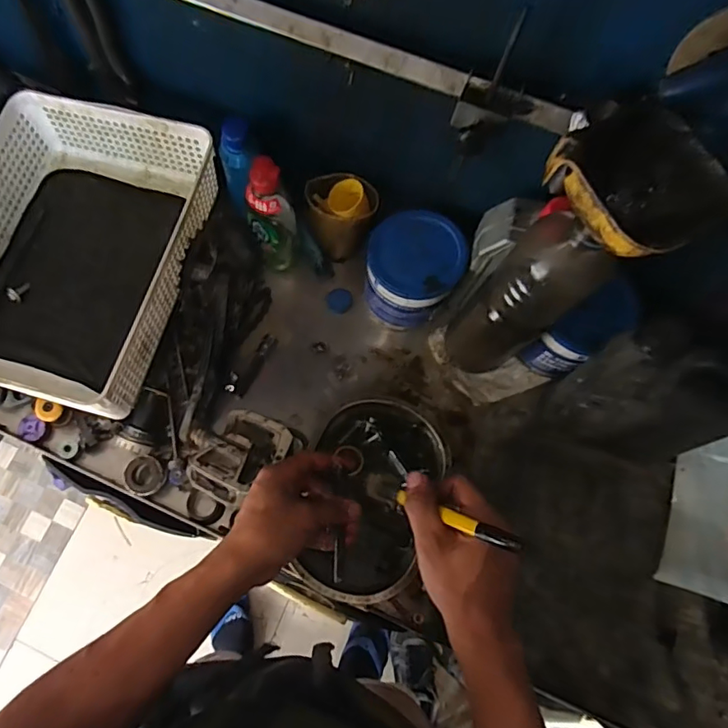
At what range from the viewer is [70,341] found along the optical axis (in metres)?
0.57

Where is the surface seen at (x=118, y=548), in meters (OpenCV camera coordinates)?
(-0.653, 0.489, 1.284)

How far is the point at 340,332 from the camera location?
2.160 ft

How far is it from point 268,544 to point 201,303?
277 millimetres

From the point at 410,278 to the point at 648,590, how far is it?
1.340 feet

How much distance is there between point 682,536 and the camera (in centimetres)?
60.2

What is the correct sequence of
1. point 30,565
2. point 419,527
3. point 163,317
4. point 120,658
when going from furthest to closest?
point 30,565 → point 163,317 → point 419,527 → point 120,658

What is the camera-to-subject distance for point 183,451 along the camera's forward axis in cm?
56.8

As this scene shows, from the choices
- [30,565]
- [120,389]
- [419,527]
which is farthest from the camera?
[30,565]

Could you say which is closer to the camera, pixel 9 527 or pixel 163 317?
pixel 163 317

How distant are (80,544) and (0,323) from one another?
954mm

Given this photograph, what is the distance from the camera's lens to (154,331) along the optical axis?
0.55 m

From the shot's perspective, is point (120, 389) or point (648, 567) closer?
point (120, 389)

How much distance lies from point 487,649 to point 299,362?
37.1cm

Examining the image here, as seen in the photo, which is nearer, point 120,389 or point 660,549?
point 120,389

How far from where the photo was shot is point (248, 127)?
0.56 metres

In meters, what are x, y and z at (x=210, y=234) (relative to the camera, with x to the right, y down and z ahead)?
(-0.173, -0.141, 0.585)

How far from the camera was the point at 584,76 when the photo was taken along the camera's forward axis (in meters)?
0.44

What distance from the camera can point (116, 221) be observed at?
0.63 meters

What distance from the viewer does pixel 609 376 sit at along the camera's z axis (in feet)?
1.68

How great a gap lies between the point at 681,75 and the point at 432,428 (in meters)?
0.35

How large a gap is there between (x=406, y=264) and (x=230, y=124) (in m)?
0.23

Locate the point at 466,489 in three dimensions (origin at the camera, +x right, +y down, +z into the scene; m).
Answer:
(0.081, 0.106, 0.442)
